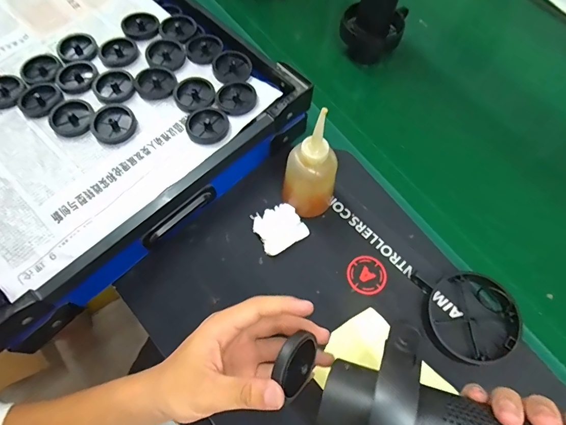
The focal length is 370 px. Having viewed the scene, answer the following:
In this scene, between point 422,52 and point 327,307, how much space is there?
0.517 m

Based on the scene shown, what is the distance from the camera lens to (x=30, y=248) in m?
0.408

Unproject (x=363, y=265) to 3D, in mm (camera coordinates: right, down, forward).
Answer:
(101, 66, 456)

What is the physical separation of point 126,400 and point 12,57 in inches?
22.13

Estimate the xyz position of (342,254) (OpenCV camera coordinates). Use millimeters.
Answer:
(75, 52, 462)

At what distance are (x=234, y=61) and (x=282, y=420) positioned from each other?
510 millimetres

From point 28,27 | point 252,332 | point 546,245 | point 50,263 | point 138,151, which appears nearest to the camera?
point 252,332

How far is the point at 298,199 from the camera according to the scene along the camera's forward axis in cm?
45.5

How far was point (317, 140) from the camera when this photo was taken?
0.379 meters

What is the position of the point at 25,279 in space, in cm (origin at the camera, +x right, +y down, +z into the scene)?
(-27.7, 7.1, 39.3)

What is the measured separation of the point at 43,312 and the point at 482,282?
1.570ft

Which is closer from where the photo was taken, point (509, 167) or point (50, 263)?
point (50, 263)

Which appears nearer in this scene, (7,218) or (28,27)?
(7,218)

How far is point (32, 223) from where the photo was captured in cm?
42.0

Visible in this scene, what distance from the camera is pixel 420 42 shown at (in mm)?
673

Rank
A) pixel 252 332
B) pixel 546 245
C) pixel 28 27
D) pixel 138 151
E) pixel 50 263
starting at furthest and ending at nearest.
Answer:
1. pixel 546 245
2. pixel 28 27
3. pixel 138 151
4. pixel 50 263
5. pixel 252 332

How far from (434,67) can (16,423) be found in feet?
2.524

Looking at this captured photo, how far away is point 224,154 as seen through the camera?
0.436 meters

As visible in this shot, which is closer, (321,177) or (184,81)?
(321,177)

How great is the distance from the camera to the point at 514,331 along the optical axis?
1.338 feet

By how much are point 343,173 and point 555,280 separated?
45.1cm

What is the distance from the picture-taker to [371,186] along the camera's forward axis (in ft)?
1.700

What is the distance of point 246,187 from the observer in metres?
0.505
